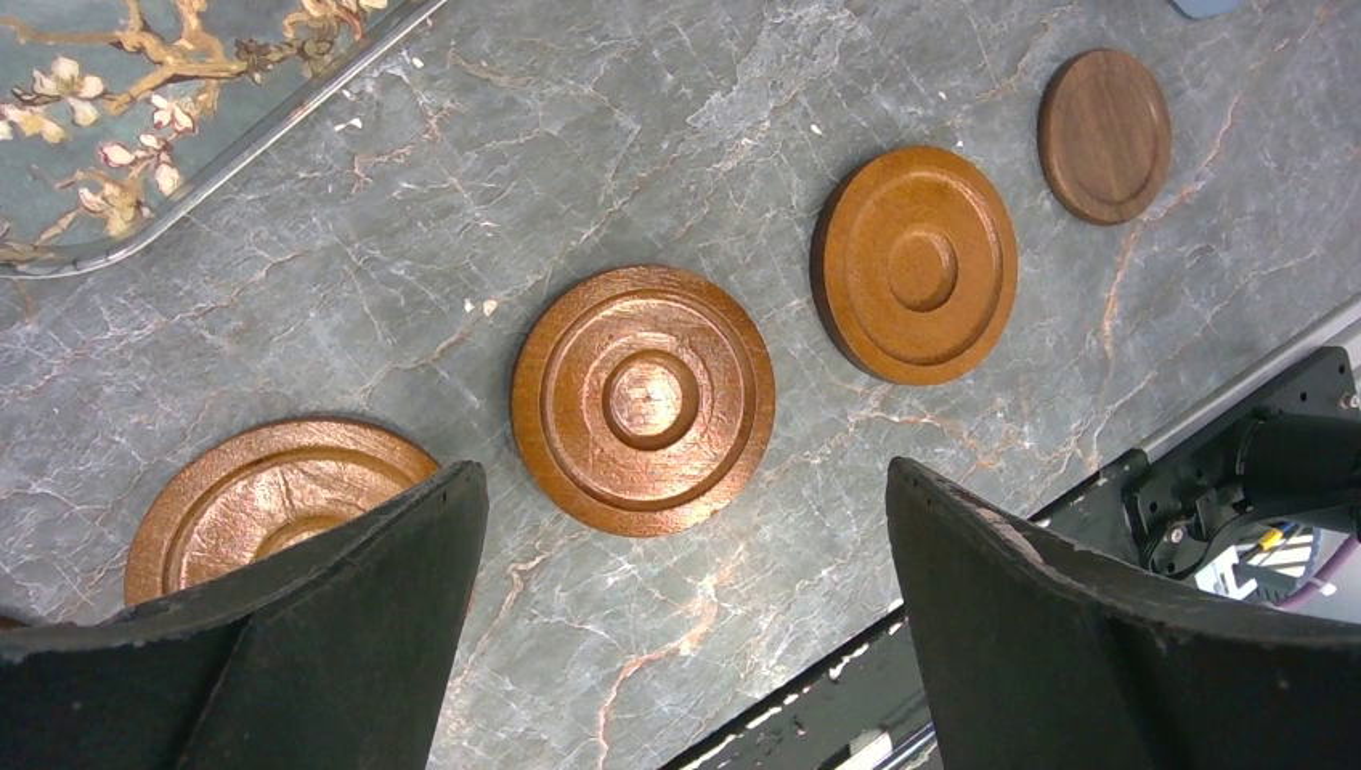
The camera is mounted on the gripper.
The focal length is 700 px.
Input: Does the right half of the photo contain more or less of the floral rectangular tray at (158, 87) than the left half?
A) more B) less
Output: B
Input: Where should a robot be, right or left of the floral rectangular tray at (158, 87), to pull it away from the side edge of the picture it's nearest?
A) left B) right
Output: B
